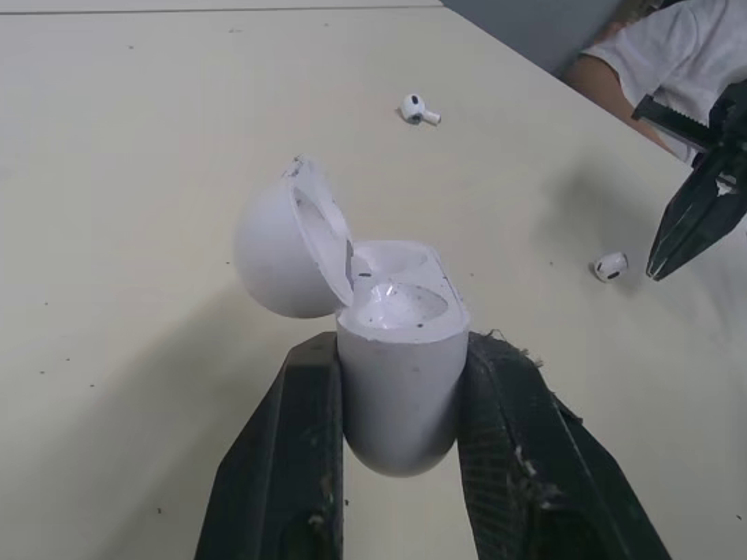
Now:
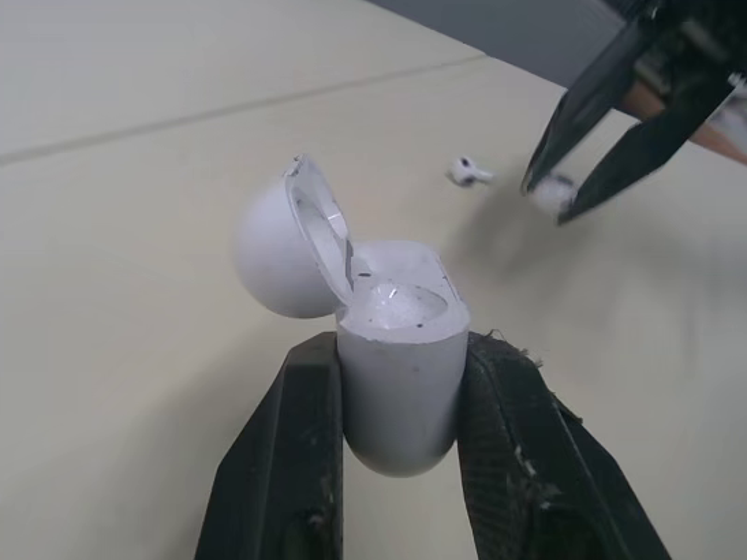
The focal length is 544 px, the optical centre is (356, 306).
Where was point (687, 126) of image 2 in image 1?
moved
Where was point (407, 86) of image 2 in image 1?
[363, 21]
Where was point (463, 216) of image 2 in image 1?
[408, 150]
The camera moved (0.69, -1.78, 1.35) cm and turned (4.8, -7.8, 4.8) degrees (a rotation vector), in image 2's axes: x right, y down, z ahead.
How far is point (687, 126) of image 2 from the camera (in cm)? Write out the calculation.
Match in image 1: it moved, so can't triangulate
Estimated depth ≈ 17.8 cm
